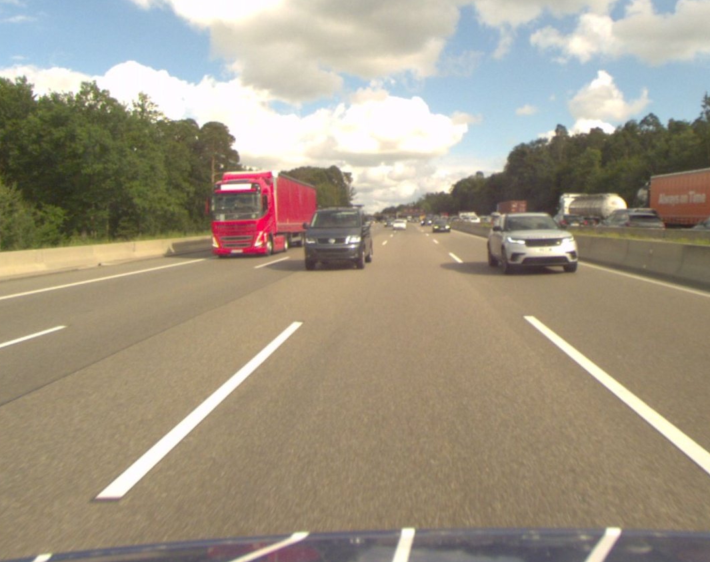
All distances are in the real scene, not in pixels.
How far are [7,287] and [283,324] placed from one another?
39.5ft

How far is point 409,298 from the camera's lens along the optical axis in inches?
501

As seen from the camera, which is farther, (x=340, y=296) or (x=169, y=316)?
(x=340, y=296)

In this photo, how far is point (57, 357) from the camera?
8.52m

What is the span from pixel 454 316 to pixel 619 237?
11.2 m

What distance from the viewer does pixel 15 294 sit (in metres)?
16.7

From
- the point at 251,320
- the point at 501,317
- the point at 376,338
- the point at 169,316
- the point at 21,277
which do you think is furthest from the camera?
the point at 21,277

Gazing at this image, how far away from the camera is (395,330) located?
9228 mm

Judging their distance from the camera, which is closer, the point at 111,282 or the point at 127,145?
the point at 111,282

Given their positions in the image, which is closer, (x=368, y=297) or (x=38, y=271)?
(x=368, y=297)

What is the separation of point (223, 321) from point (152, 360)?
2708 millimetres

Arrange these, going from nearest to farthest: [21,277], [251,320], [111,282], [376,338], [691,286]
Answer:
[376,338]
[251,320]
[691,286]
[111,282]
[21,277]

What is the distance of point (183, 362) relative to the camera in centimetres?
779

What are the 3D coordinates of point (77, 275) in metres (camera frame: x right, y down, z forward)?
(-9.31, -0.29, 21.77)

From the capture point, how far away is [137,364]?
7733 mm

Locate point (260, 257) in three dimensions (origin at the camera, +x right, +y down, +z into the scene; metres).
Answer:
(-4.18, -1.17, 28.50)

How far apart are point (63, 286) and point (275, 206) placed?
1288 centimetres

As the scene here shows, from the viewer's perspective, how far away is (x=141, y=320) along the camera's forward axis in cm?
1126

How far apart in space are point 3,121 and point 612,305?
244 feet

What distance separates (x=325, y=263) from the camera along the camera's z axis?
19341 millimetres

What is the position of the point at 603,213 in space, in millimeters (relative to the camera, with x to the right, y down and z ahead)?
(21712, -5859, 50358)

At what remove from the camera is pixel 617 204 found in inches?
1948

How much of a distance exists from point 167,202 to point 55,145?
19.6 meters
